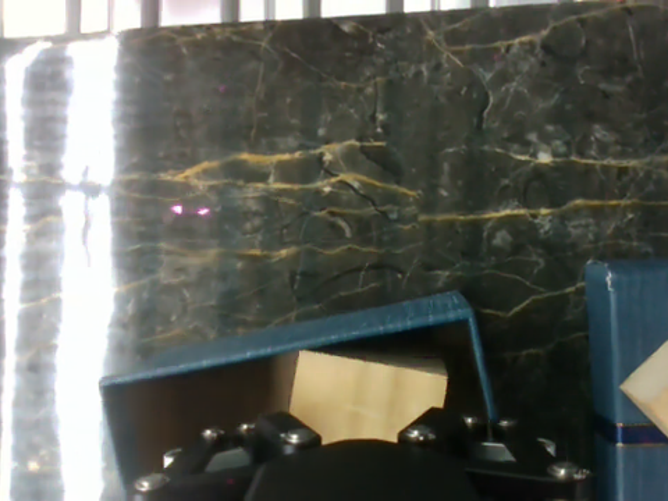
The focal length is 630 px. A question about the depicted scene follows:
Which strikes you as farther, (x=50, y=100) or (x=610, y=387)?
(x=50, y=100)

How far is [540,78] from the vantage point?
28.6cm

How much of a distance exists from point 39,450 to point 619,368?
0.28 meters

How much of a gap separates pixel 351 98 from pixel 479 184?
0.240 feet

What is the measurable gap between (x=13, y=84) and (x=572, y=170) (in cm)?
27.3

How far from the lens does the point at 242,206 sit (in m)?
0.31

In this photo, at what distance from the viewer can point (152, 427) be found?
27.3 cm

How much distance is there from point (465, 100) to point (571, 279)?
0.317 ft

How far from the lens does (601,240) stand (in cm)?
28.5

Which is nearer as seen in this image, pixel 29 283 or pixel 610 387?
pixel 610 387

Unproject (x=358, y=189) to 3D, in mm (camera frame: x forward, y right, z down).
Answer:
(299, 12, -29)

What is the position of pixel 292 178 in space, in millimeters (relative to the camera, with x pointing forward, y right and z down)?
(303, -20, -34)

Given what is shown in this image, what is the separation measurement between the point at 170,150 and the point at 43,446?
161mm

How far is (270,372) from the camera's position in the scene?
30.3cm

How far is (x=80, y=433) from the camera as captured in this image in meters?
0.32

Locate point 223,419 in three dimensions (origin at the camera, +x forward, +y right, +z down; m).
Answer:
(0.308, -0.053, 0.082)

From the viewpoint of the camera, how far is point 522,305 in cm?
29.1

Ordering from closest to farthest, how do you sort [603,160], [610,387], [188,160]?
[610,387], [603,160], [188,160]

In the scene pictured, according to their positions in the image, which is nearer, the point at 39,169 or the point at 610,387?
the point at 610,387

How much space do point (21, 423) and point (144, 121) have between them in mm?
163

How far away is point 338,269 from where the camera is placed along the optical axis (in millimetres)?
302

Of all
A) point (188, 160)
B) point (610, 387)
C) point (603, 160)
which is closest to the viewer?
point (610, 387)

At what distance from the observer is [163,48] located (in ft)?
1.01
